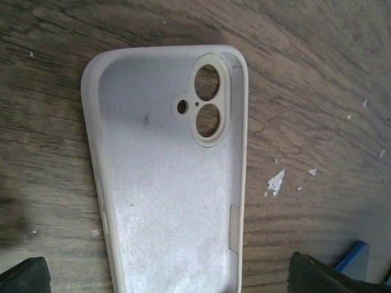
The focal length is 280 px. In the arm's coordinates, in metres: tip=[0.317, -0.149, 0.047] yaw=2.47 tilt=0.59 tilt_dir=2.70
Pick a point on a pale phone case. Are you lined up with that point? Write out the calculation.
Pale phone case: pixel (167, 197)
Spot straight below the gripper: (121, 227)
Error right in the picture ≈ 0.026 m
Error up in the picture ≈ 0.008 m
Picture right, in the arm's axes = (cos(yaw), sin(yaw)) = (cos(2.47), sin(2.47)) = (-0.783, 0.622)
Picture up, in the arm's axes = (-sin(yaw), cos(yaw)) = (-0.622, -0.783)
Move = error right × picture right + error up × picture up = 0.026 × (-0.783, 0.622) + 0.008 × (-0.622, -0.783) = (-0.025, 0.010) m
Target = tip + move = (0.317, -0.149) + (-0.025, 0.010) = (0.292, -0.139) m
Length of the move = √((-0.025)² + 0.010²) = 0.027 m
Lined up (within 0.02 m)? 0.027 ≥ 0.02, so no
